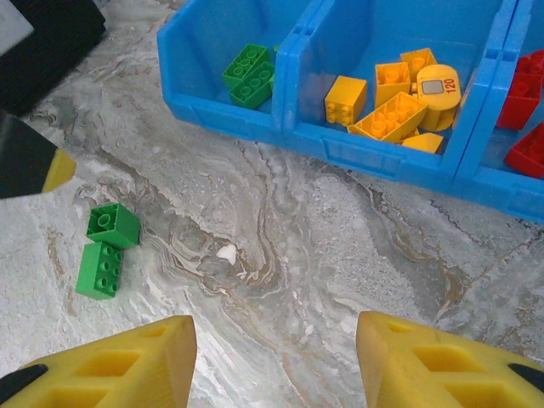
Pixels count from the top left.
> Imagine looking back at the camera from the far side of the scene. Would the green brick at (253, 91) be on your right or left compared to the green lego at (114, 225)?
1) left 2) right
1
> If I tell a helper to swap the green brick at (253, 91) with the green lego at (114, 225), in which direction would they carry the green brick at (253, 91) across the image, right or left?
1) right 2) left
2
